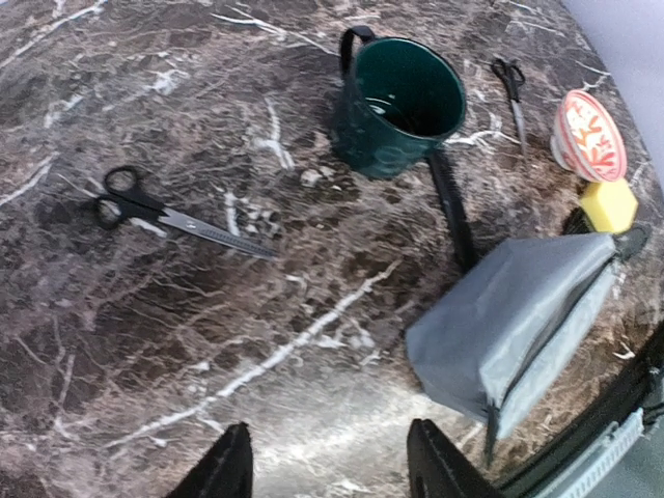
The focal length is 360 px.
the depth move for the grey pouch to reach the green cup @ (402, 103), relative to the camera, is farther
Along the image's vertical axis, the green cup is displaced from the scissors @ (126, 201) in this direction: up.
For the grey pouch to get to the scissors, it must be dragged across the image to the left.
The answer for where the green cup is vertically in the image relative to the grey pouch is up.
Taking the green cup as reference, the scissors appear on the left side in the photo.
